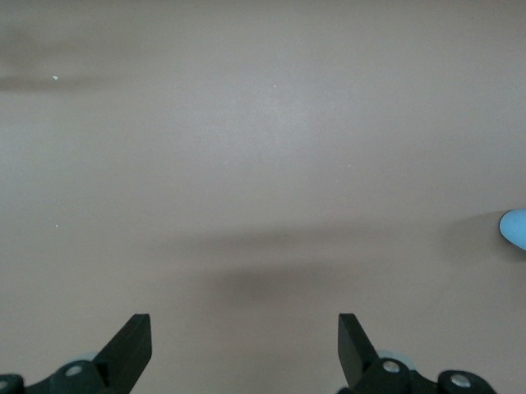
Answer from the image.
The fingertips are 380 millimetres off the work surface.
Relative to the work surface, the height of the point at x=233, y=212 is 0 millimetres.
